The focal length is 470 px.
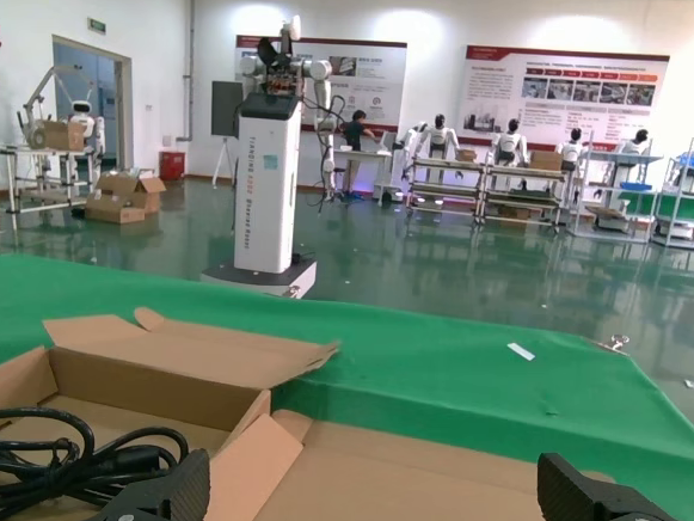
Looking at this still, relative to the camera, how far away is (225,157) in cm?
690.4

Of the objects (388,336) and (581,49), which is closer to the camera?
(388,336)

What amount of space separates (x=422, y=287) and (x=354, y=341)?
288.8 centimetres

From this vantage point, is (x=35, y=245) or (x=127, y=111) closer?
(x=35, y=245)

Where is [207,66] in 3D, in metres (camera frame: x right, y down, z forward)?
(-2.035, -2.823, 6.786)

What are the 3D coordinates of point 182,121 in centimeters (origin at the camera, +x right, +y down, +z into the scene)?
(-246.5, -207.8, 695.8)

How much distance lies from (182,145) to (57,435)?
7199 mm

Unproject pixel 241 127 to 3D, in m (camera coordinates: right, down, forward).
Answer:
(-0.551, -0.697, 2.449)

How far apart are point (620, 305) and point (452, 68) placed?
13.587 ft

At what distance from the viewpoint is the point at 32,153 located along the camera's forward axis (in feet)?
14.405

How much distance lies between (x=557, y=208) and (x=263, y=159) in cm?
461.2

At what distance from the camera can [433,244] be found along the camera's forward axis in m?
4.742

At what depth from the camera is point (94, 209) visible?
470.2cm

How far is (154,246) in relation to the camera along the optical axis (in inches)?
156.03

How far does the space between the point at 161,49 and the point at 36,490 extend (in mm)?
7193

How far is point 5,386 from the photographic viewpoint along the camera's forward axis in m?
0.431

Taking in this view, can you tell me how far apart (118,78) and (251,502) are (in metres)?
6.862

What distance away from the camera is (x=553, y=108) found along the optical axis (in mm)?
6204

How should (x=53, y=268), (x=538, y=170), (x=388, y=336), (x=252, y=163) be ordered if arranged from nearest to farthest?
(x=388, y=336) → (x=53, y=268) → (x=252, y=163) → (x=538, y=170)

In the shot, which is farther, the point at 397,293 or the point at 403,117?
the point at 403,117

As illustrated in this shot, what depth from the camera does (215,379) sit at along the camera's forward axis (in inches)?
17.74

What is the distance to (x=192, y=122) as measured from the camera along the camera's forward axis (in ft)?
22.884

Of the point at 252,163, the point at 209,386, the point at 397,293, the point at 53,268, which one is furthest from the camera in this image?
the point at 397,293
